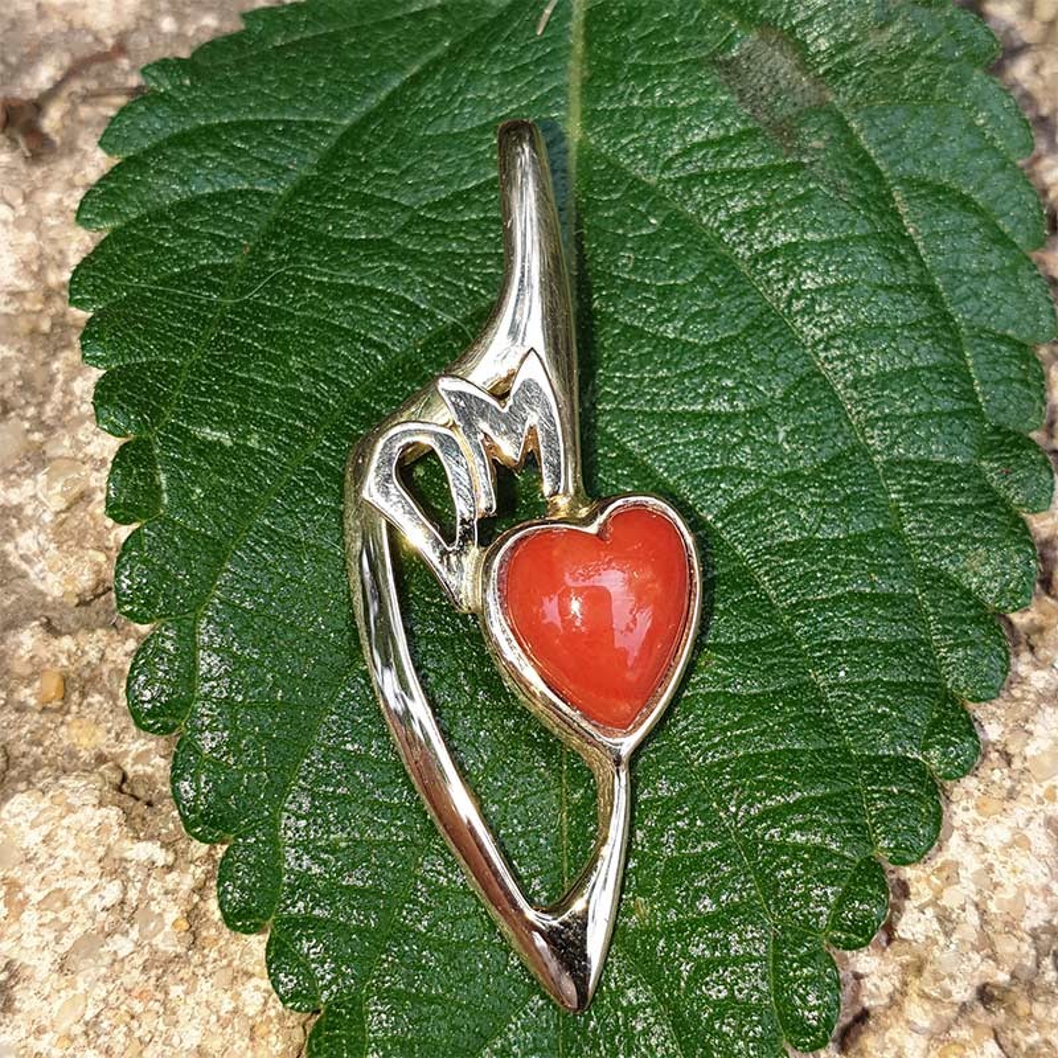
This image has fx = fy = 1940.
the orange-red stone at (601,609) camera depth: 0.099 metres
camera range to the heart-shaped pendant at (530,585): 0.099 metres
pixel (869,41) z-depth: 0.113 metres
dist the heart-shaped pendant at (530,585) to the orange-red stone at (601,609): 0.004 metres
distance camera to pixel (905,782): 0.100 metres
viewer distance to pixel (496,495): 0.105 metres
